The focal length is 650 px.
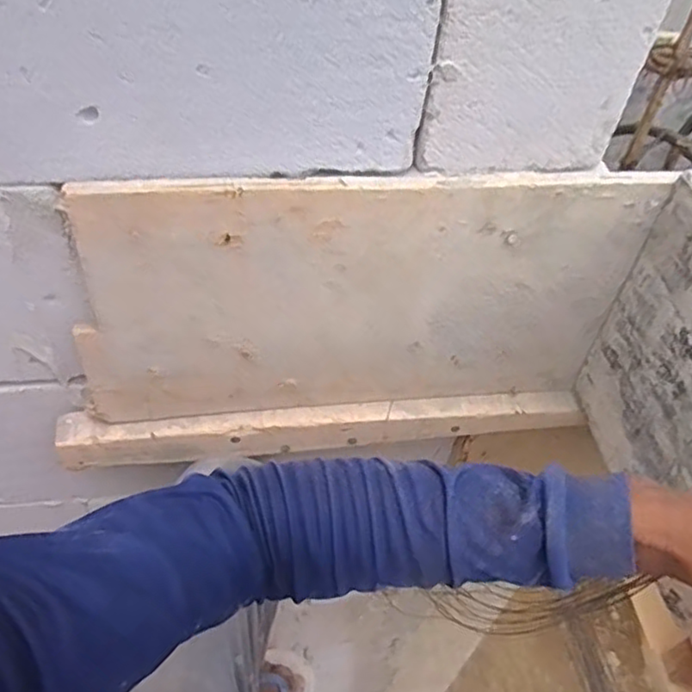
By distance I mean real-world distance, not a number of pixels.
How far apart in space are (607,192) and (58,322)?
0.440 meters

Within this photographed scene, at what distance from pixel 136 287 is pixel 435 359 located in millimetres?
275

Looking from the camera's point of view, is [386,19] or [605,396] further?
[605,396]

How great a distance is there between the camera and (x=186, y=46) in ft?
1.300

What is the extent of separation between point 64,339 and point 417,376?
1.054ft

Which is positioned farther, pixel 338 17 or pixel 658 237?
pixel 658 237

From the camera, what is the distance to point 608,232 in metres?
0.527

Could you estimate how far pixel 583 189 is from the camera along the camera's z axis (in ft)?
1.622

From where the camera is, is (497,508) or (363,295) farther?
(363,295)

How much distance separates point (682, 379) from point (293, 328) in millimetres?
301

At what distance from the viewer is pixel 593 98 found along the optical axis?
466 millimetres

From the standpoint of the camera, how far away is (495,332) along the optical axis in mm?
595

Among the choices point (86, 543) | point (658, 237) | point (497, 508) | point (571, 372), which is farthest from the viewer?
point (571, 372)

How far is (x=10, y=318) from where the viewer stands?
0.527 m

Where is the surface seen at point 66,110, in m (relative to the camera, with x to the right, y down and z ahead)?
(-0.172, -0.142, 0.411)

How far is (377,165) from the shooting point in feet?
1.559

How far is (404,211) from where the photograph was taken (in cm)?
48.4

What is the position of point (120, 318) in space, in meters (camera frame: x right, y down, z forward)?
(-0.177, -0.019, 0.505)

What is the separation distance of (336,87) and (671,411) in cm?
34.0

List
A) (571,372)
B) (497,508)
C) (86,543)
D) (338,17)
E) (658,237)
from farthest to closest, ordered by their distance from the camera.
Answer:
1. (571,372)
2. (658,237)
3. (338,17)
4. (497,508)
5. (86,543)

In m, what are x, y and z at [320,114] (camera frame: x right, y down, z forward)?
(-0.017, -0.146, 0.441)

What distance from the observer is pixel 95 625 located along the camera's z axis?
253mm

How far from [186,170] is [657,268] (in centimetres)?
35.8
